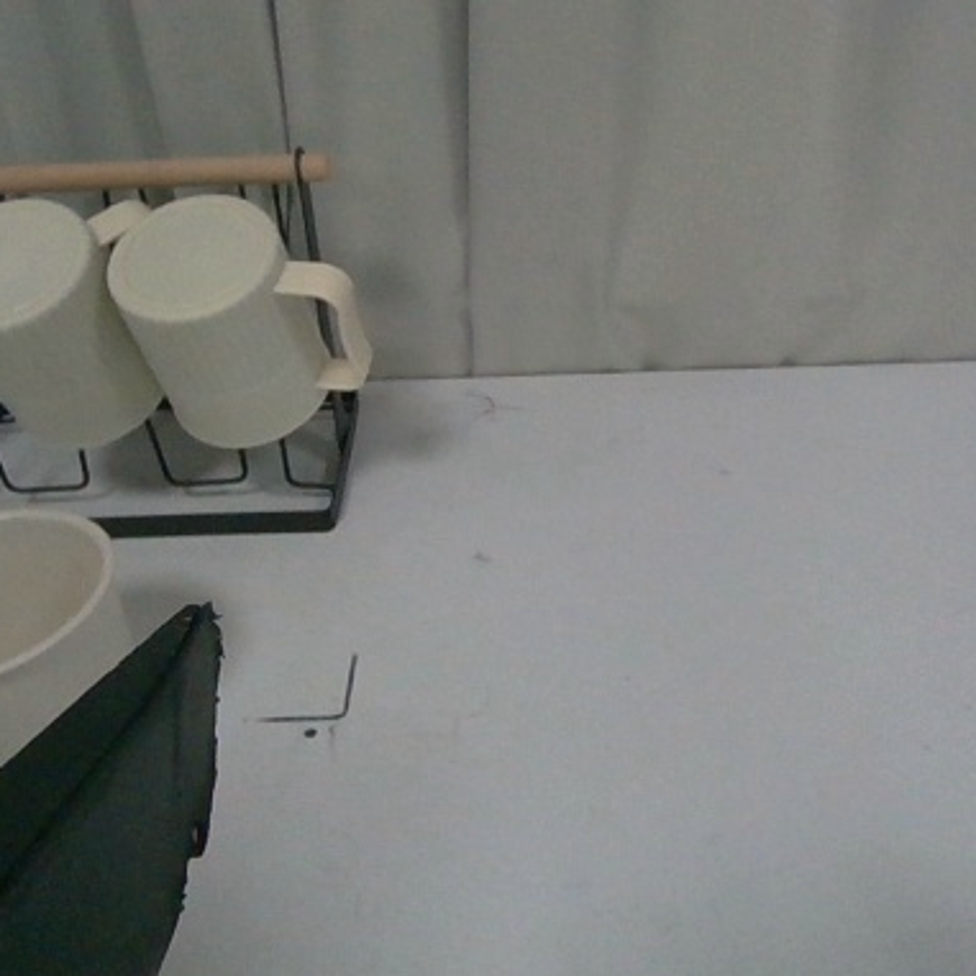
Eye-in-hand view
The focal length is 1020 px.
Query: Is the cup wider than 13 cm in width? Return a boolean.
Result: false
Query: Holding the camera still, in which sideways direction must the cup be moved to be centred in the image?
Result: right
